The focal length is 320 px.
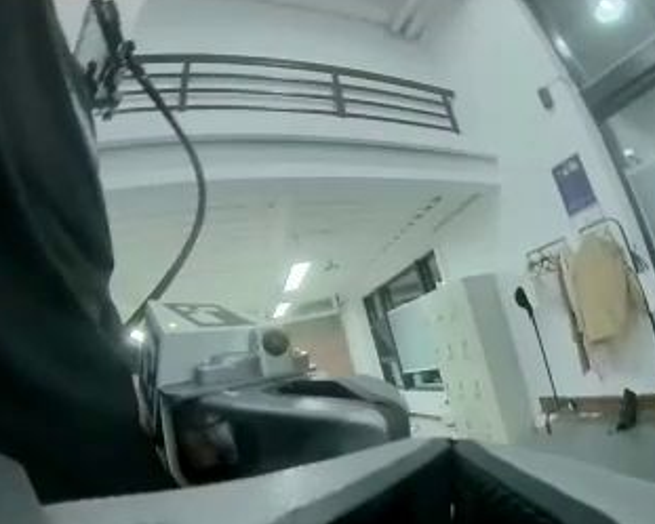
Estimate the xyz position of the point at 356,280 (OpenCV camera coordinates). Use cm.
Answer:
(53.4, 35.4, 602.5)

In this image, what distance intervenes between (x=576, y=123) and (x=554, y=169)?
43.4 cm

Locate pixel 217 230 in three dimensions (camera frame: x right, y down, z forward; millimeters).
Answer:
(-1072, -304, 3264)

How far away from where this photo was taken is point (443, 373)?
342.2 cm

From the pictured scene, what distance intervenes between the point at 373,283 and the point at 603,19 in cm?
512.1

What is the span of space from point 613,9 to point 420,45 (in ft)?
8.081

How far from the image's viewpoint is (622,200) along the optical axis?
65.67 inches

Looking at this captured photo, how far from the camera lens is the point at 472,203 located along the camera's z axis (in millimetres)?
3217

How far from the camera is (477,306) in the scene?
2858 millimetres

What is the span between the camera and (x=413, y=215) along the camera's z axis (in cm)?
404.0

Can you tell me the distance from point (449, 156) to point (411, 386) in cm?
421.4

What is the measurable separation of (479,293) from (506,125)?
173.1cm

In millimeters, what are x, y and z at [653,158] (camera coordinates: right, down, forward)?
(2370, -875, 1501)

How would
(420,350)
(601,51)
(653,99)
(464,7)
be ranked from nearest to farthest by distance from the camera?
(653,99), (601,51), (464,7), (420,350)

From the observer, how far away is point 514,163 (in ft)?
8.415

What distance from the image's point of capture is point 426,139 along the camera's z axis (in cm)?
258.8

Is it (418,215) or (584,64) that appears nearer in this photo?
(584,64)

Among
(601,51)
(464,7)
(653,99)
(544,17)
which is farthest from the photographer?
(464,7)

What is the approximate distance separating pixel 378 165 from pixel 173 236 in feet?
7.113

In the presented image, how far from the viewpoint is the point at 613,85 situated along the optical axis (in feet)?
5.452

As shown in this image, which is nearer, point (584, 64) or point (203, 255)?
point (584, 64)

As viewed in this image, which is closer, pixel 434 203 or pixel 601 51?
pixel 601 51

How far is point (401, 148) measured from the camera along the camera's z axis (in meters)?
2.550
